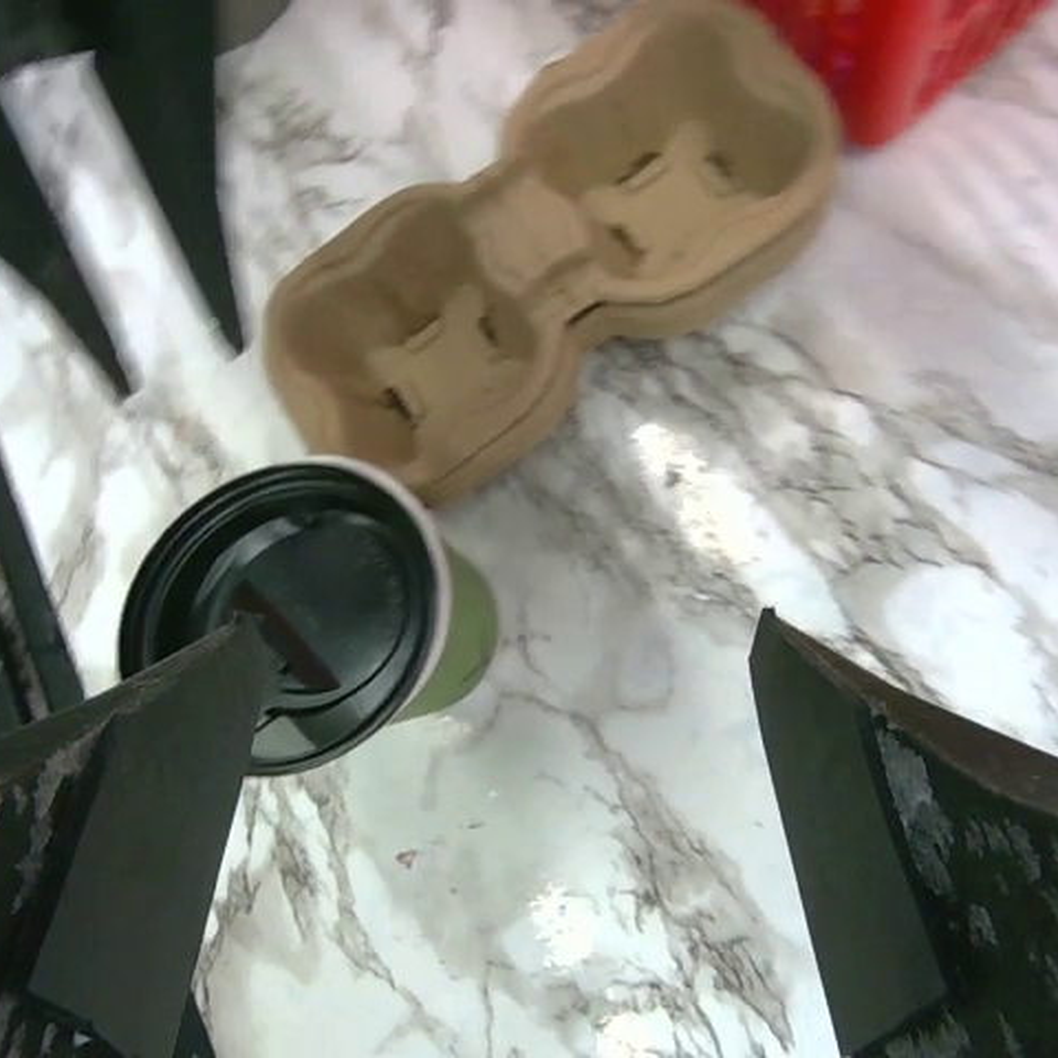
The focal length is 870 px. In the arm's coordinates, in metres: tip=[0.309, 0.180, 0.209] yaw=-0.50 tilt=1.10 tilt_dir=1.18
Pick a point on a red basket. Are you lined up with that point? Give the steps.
Red basket: pixel (889, 56)
Going straight down, the gripper lands at: (633, 691)
Error right in the picture ≈ 0.100 m
Error up in the picture ≈ 0.201 m
Picture right, in the arm's axes = (cos(yaw), sin(yaw)) = (cos(-0.50), sin(-0.50)) = (0.878, -0.479)
Picture up, in the arm's axes = (-sin(yaw), cos(yaw)) = (0.479, 0.878)
Move = error right × picture right + error up × picture up = 0.100 × (0.878, -0.479) + 0.201 × (0.479, 0.878) = (0.184, 0.129) m
New position = tip + move = (0.309, 0.180) + (0.184, 0.129) = (0.493, 0.309) m
Distance to move = √(0.184² + 0.129²) = 0.225 m
Lined up (within 0.02 m)? 0.225 ≥ 0.02, so no
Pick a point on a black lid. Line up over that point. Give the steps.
Black lid: pixel (305, 545)
Going straight down, the gripper lands at: (633, 691)
Error right in the picture ≈ -0.085 m
Error up in the picture ≈ 0.040 m
Picture right, in the arm's axes = (cos(yaw), sin(yaw)) = (cos(-0.50), sin(-0.50)) = (0.878, -0.479)
Picture up, in the arm's axes = (-sin(yaw), cos(yaw)) = (0.479, 0.878)
Move = error right × picture right + error up × picture up = -0.085 × (0.878, -0.479) + 0.040 × (0.479, 0.878) = (-0.055, 0.076) m
New position = tip + move = (0.309, 0.180) + (-0.055, 0.076) = (0.254, 0.256) m
Distance to move = √((-0.055)² + 0.076²) = 0.094 m
Lined up before moving (within 0.02 m)? 0.094 ≥ 0.02, so no
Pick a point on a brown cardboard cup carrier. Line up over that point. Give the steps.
Brown cardboard cup carrier: pixel (657, 181)
Going straight down, the gripper lands at: (633, 691)
Error right in the picture ≈ 0.020 m
Error up in the picture ≈ 0.195 m
Picture right, in the arm's axes = (cos(yaw), sin(yaw)) = (cos(-0.50), sin(-0.50)) = (0.878, -0.479)
Picture up, in the arm's axes = (-sin(yaw), cos(yaw)) = (0.479, 0.878)
Move = error right × picture right + error up × picture up = 0.020 × (0.878, -0.479) + 0.195 × (0.479, 0.878) = (0.111, 0.162) m
New position = tip + move = (0.309, 0.180) + (0.111, 0.162) = (0.420, 0.342) m
Distance to move = √(0.111² + 0.162²) = 0.196 m
Lined up before moving (within 0.02 m)? 0.196 ≥ 0.02, so no
